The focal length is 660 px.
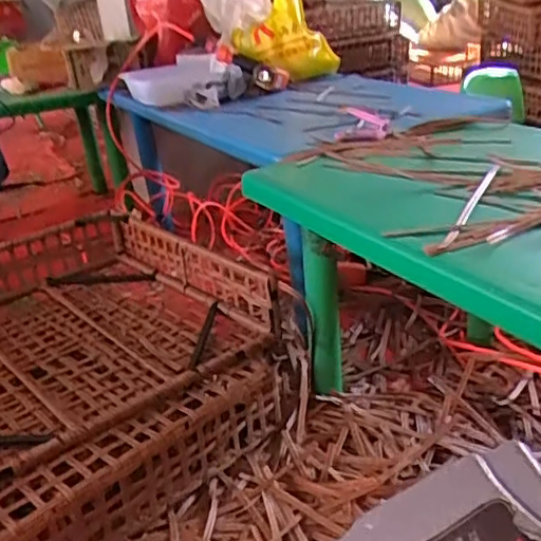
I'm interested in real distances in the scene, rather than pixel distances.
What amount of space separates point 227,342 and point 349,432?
28.4 centimetres

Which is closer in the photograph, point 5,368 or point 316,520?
point 316,520

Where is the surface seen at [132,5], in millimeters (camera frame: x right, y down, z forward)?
(-428, -824, 2126)

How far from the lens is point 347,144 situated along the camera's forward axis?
1.202m

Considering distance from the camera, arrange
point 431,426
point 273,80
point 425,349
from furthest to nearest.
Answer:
point 273,80
point 425,349
point 431,426

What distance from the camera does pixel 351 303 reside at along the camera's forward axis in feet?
5.463

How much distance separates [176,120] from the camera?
156.1 centimetres

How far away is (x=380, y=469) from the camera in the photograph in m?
1.118

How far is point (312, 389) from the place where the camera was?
1.272 m

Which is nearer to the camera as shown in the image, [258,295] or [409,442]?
[409,442]

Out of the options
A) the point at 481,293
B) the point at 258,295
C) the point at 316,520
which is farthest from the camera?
the point at 258,295

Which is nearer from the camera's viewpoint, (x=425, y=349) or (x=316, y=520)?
(x=316, y=520)

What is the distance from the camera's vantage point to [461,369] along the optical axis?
1374 millimetres

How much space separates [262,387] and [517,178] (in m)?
0.556

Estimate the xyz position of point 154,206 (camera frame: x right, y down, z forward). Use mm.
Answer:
(-385, -213, 2253)

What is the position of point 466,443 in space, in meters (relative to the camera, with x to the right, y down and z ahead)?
(0.345, 0.304, 1.145)

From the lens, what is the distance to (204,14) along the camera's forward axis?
1.931 m

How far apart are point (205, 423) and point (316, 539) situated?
0.854ft

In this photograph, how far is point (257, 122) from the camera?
148.3 cm

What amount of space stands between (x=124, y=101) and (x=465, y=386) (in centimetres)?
124.5

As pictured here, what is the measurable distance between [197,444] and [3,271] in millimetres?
717

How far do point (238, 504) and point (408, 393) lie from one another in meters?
0.439

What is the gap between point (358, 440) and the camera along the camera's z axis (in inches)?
46.72
